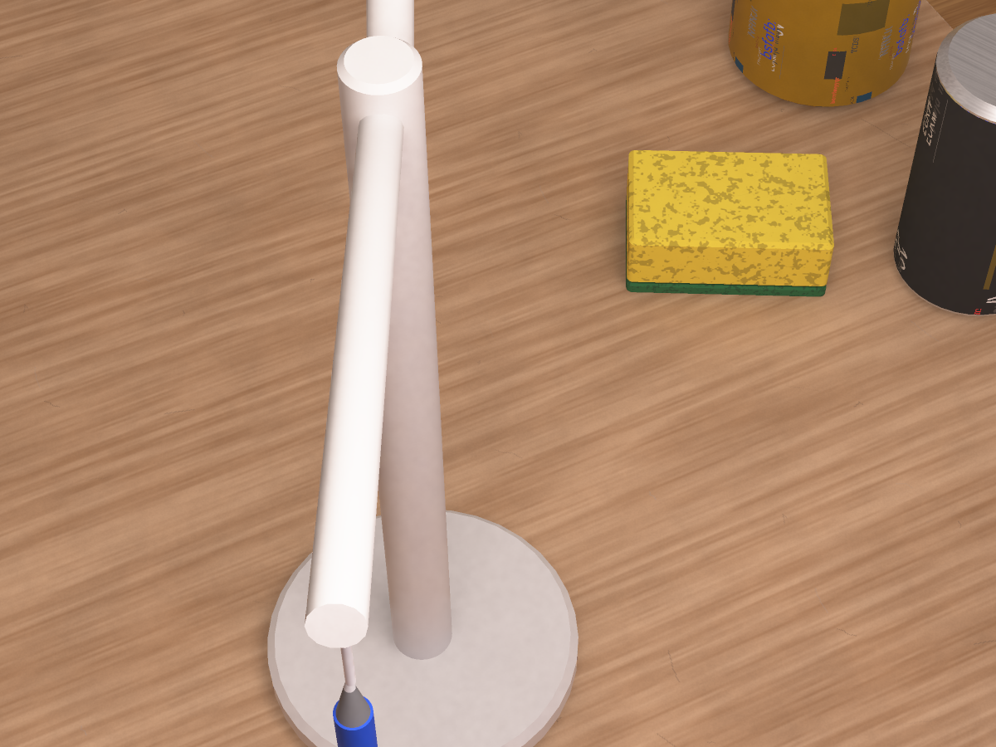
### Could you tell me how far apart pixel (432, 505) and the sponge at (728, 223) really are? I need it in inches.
9.7 inches

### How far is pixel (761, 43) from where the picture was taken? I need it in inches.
36.0 inches

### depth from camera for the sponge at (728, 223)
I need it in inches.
33.2 inches

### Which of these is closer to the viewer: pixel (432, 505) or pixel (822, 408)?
pixel (432, 505)

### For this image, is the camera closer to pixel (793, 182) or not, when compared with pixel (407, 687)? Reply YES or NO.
NO

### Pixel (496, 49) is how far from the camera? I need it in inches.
37.9 inches

